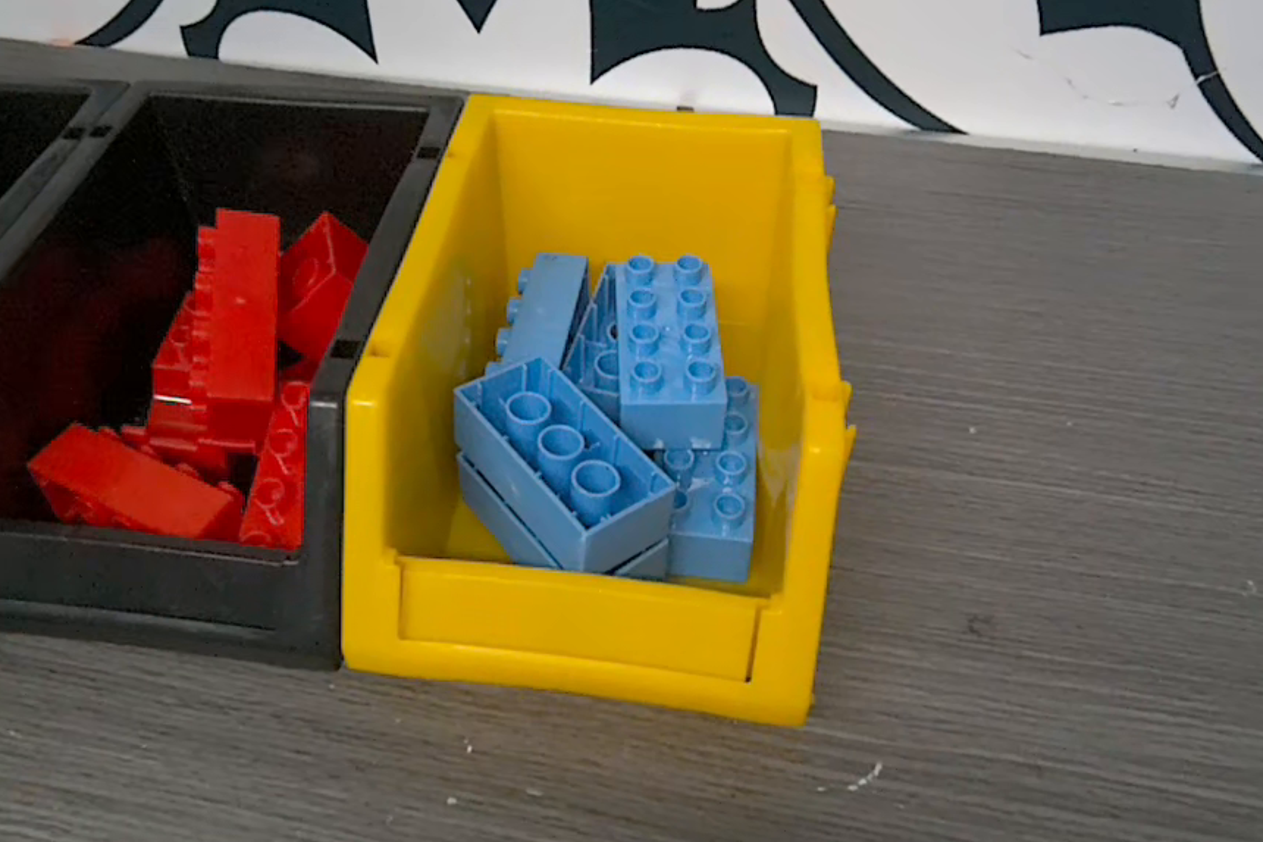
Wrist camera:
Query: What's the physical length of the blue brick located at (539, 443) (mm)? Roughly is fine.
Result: 68
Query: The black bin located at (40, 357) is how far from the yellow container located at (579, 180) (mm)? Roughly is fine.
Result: 175
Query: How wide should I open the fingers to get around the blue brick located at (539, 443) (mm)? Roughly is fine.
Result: 37
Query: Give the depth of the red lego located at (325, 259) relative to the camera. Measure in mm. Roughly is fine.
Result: 327
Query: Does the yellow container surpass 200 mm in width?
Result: No
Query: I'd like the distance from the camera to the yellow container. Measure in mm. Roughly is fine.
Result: 339
